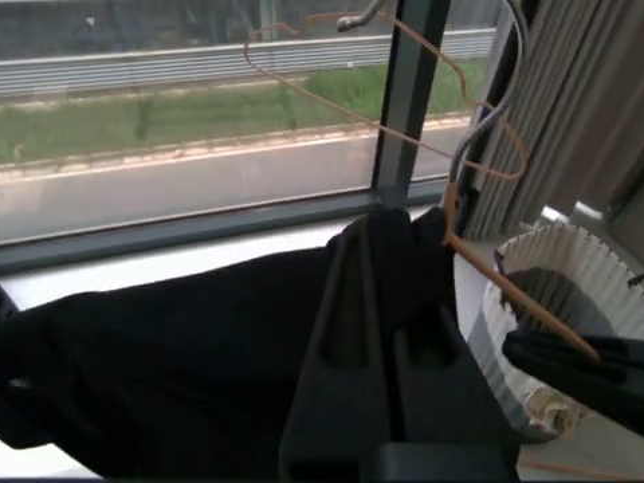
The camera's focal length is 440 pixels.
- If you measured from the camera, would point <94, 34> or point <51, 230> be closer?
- Point <94, 34>
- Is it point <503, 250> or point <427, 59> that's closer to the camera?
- Point <503, 250>
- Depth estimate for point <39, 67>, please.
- 1.13 meters
